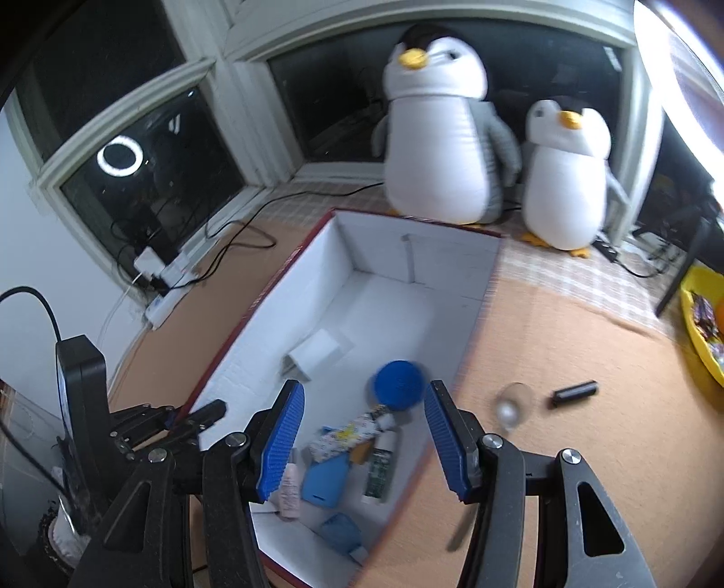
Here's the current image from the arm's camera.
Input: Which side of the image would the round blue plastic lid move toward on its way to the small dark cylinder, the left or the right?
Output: Right.
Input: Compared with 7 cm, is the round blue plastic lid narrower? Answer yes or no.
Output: Yes.
